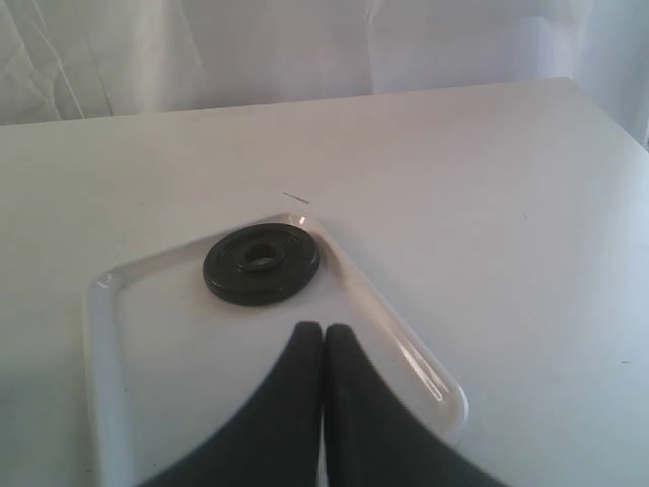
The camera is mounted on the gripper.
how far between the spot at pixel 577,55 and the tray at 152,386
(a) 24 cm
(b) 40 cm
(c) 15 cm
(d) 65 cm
(d) 65 cm

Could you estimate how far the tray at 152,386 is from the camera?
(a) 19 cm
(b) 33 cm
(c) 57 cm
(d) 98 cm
(b) 33 cm

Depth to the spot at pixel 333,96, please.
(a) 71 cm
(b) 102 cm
(a) 71 cm

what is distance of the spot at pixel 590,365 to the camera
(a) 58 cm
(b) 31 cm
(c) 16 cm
(b) 31 cm

